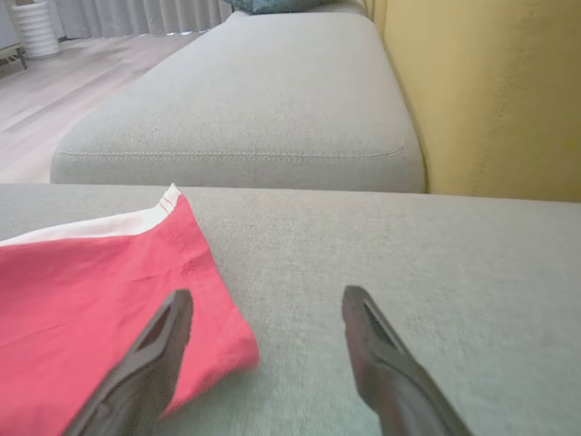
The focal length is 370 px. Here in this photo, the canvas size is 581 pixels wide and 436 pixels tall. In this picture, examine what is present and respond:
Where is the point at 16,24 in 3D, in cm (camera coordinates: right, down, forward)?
(-194.3, -137.7, 263.8)

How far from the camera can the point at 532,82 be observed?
37.8 cm

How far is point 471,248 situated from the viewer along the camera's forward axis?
0.846 ft

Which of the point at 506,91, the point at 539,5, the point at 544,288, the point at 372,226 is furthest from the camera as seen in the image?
the point at 506,91

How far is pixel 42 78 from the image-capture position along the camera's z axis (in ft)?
7.812

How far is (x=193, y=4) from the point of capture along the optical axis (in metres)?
3.369

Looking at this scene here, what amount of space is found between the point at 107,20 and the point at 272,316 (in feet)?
13.509

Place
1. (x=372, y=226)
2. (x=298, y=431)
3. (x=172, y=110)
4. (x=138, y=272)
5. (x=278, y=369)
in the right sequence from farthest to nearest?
(x=172, y=110) → (x=372, y=226) → (x=138, y=272) → (x=278, y=369) → (x=298, y=431)

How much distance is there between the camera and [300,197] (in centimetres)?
33.6

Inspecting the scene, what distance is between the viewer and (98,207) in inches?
12.65

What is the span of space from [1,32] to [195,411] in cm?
324.9

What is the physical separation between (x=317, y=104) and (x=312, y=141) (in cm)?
9.5

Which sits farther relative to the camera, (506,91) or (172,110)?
(172,110)

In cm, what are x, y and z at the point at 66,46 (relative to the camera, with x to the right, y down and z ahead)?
(-195.8, -150.1, 330.1)

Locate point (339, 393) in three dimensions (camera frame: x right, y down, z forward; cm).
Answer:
(2.2, 8.0, 16.1)

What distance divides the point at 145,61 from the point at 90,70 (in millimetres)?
361

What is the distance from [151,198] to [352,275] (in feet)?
0.684

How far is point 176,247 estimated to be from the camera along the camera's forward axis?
0.218 meters

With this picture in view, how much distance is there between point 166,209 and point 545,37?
1.177ft

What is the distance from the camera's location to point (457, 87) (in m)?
0.468

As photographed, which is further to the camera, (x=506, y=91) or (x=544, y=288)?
(x=506, y=91)

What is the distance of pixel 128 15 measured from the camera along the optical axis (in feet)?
11.342

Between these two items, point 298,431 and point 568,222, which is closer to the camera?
point 298,431
